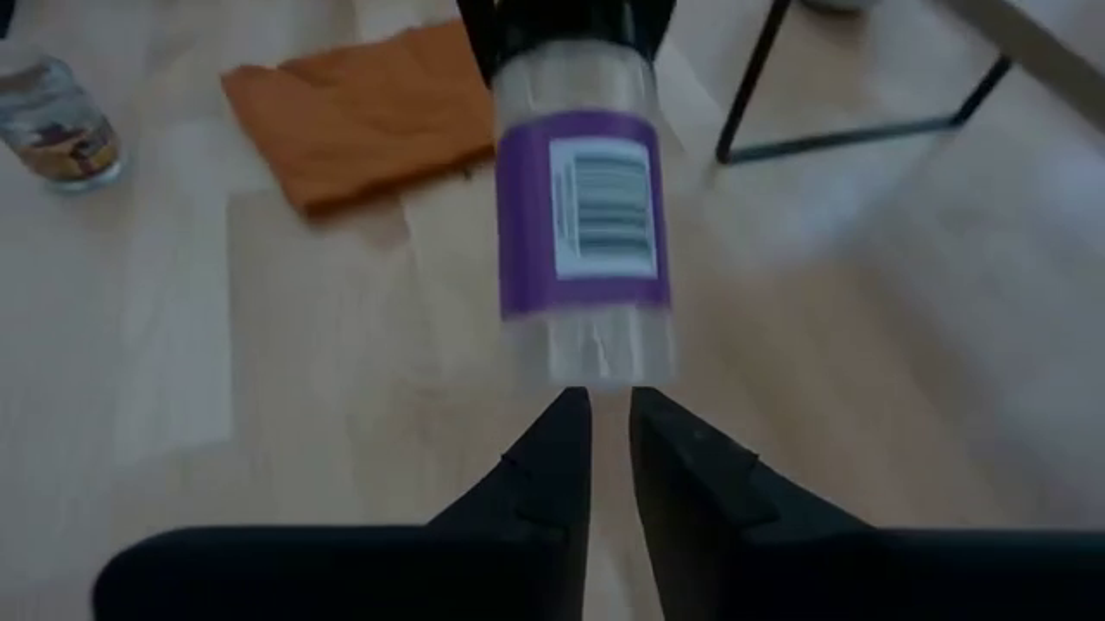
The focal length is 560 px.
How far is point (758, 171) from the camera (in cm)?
34.5
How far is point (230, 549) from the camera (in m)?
0.034
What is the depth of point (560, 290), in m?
0.137
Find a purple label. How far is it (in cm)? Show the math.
Pixel: (577, 166)
Endpoints: (572, 113), (585, 304)
Apparent size = √((585 − 572)² + (304 − 113)²) = 191 px
Physical size ≈ 4.9 cm
Distance from the camera = focal length × physical size / apparent size = 560 × 4.9 / 191 = 14.4 cm
